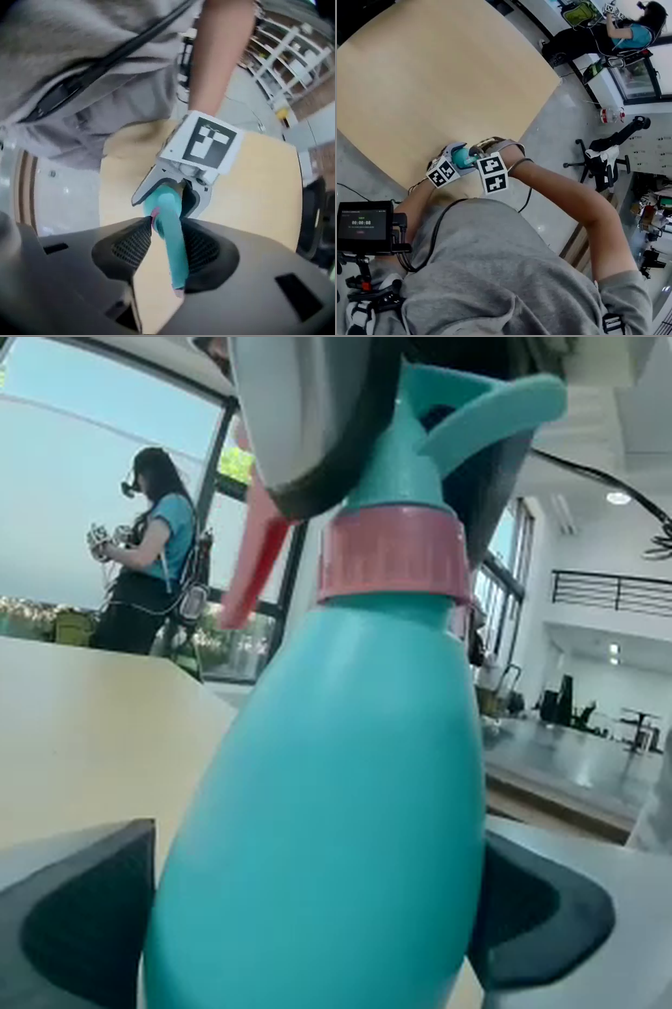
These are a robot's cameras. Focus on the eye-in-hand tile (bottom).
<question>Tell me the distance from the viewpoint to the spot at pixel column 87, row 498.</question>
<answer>That's 1.58m.</answer>
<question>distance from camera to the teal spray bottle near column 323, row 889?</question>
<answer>I'd say 0.06m.</answer>
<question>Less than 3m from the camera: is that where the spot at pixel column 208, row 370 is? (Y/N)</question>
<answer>Y</answer>
